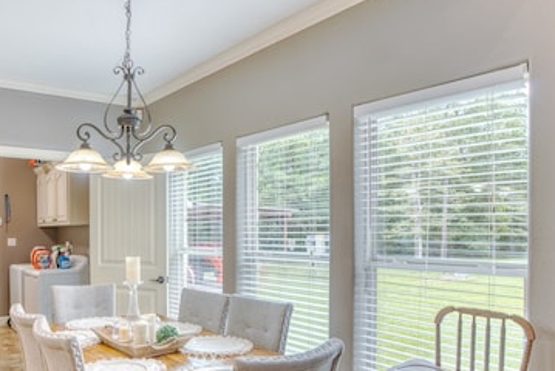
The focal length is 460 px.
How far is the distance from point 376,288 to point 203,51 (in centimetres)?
206

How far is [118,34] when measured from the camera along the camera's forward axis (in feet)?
9.92

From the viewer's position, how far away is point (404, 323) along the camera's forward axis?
2.43 meters

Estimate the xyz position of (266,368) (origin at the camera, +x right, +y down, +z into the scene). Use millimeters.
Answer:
(-35, 544, 1326)

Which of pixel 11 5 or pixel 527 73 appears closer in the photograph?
pixel 527 73

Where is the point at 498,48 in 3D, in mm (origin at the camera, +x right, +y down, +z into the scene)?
(897, -558, 2214)

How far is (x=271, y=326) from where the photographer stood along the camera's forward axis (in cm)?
241

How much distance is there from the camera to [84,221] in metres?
5.05

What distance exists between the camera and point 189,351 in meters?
2.07

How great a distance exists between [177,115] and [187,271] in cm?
136

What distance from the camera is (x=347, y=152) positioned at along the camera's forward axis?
8.82ft

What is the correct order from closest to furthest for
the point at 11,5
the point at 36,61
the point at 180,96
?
the point at 11,5
the point at 36,61
the point at 180,96

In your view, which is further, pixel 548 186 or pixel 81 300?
pixel 81 300

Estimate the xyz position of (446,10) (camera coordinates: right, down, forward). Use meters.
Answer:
(0.74, -0.79, 2.40)

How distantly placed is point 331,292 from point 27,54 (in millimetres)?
2730

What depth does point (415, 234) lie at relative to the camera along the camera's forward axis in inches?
95.5

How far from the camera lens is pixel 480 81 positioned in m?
2.26

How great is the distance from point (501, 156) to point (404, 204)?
471 mm

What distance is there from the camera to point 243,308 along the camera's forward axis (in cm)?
257

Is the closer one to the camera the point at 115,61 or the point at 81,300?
the point at 81,300

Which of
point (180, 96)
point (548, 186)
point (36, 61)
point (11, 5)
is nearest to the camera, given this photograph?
point (548, 186)

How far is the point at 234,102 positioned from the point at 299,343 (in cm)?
175

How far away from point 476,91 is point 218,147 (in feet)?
5.95
